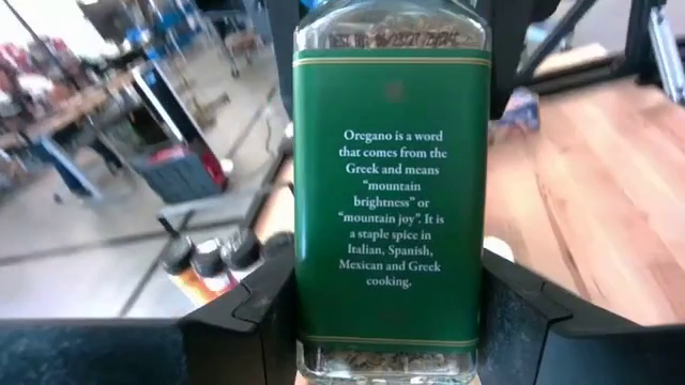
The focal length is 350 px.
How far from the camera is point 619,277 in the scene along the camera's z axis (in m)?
0.366

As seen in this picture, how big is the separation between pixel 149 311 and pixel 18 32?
3.306 m

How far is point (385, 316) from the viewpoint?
0.079m

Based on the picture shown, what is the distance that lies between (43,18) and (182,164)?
2658 millimetres

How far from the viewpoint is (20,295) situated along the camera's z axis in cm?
246.4

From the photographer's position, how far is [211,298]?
43.3cm

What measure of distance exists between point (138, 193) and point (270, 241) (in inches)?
130.86

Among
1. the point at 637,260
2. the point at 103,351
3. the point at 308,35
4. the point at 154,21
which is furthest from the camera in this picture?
the point at 154,21

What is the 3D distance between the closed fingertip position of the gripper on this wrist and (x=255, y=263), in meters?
0.291

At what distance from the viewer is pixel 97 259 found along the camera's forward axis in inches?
98.03

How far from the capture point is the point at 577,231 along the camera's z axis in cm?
42.5

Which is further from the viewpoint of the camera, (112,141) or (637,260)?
(112,141)

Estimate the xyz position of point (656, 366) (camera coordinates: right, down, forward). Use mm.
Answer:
(39, 21, 43)

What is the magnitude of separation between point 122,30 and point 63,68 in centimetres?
80.8

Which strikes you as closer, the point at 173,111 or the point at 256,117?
the point at 173,111

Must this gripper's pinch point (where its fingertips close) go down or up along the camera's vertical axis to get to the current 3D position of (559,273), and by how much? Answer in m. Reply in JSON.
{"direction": "down", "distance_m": 0.070}

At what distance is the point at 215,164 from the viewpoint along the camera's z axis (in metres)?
2.586

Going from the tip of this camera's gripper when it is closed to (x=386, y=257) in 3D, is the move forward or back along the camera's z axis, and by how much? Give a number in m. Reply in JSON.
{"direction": "back", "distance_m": 0.032}

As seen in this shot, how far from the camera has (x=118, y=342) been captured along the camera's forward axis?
3.5 centimetres

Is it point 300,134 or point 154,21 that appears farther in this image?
point 154,21

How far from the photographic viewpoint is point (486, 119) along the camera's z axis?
7.4 cm

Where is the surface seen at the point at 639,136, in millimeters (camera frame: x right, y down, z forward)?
(440, -88, 511)

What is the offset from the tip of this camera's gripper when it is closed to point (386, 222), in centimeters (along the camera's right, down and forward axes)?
(-0.1, -1.3, -3.3)

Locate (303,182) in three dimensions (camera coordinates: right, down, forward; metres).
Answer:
(-0.009, -0.003, 0.077)

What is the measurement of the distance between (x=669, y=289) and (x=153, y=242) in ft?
8.774

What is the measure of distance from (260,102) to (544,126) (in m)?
3.877

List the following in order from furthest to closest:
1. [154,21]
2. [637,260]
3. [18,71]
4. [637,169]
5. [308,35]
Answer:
[154,21]
[18,71]
[637,169]
[637,260]
[308,35]
